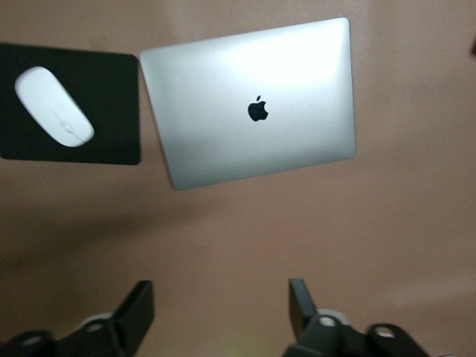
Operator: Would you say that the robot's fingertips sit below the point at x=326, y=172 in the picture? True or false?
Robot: True.
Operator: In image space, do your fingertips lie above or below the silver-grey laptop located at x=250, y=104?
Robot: Below.
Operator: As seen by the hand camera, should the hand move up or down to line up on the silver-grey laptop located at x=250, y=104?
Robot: Up.
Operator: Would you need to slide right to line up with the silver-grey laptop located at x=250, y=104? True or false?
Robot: True.
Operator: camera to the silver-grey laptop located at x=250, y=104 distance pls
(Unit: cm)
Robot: Approximately 43.4cm.
